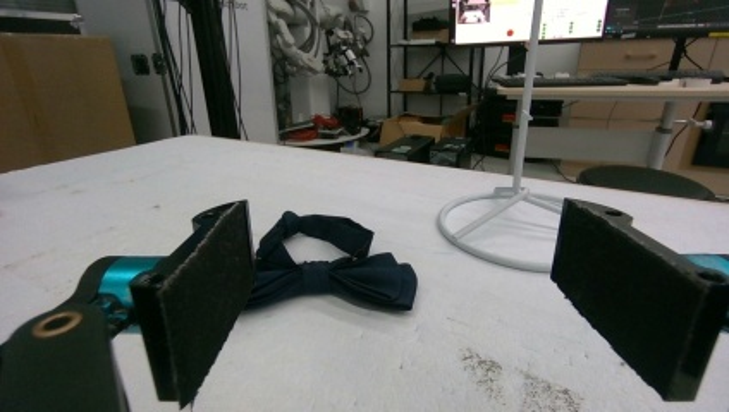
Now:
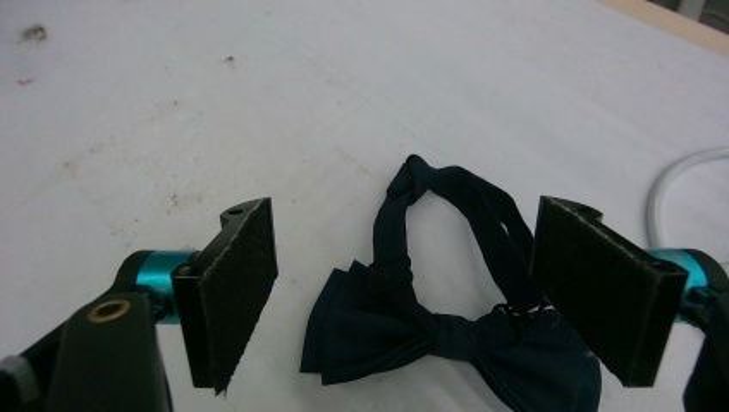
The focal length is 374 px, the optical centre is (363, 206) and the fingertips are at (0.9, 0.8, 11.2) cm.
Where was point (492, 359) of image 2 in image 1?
[343, 276]
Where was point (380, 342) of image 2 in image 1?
[266, 282]
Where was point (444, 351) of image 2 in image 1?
[310, 276]
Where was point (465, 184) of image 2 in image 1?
[321, 221]
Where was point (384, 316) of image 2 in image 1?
[268, 271]
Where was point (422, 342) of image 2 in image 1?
[293, 274]
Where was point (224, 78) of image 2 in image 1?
[151, 214]
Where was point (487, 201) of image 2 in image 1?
[336, 224]
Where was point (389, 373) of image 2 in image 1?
[276, 310]
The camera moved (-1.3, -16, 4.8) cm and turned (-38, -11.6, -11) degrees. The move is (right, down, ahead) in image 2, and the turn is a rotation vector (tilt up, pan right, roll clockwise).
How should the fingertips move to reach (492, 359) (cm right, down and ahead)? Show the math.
In image 1: (343, 276)
Lens distortion: small
Corrected for the turn = (343, 276) rotated by (38, 11.6, 11) degrees = (436, 15)
Disparity in y = 15 − 359 = -344 px
Pixels from centre = 15 − 206 = -191 px
Depth = (focal length × move down − pixels from centre × move ahead) ÷ disparity = (374 × (-16) − (-191) × 4.8) ÷ (-344) = (-5984 − (-916.8)) ÷ (-344) = -5067.2 ÷ (-344) = 14.7 cm
Right of the camera = (x − centre x) × depth ÷ focal length = (492 − 363) × 14.7 ÷ 374 = 5.1 cm
Down from the camera = (y − centre y) × depth ÷ focal length = (359 − 206) × 14.7 ÷ 374 = 6.0 cm
Offset = (right, down, depth) − fingertips = (5.1, 6.0, 14.7) − (0.9, 0.8, 11.2) = (4.2, 5.2, 3.5) cm
Between the fingers? no
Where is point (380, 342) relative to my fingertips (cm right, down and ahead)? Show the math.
In image 1: (266, 282)
Lens distortion: small
Corrected for the turn = (266, 282) rotated by (38, 11.6, 11) degrees = (353, 7)
Disparity in y = 7 − 342 = -335 px
Pixels from centre = 7 − 206 = -199 px
Depth = (focal length × move down − pixels from centre × move ahead) ÷ disparity = (374 × (-16) − (-199) × 4.8) ÷ (-335) = (-5984 − (-955.2)) ÷ (-335) = -5028.8 ÷ (-335) = 15.0 cm
Right of the camera = (x − centre x) × depth ÷ focal length = (380 − 363) × 15.0 ÷ 374 = 0.7 cm
Down from the camera = (y − centre y) × depth ÷ focal length = (342 − 206) × 15.0 ÷ 374 = 5.5 cm
Offset = (right, down, depth) − fingertips = (0.7, 5.5, 15.0) − (0.9, 0.8, 11.2) = (-0.2, 4.7, 3.8) cm
Between the fingers? no
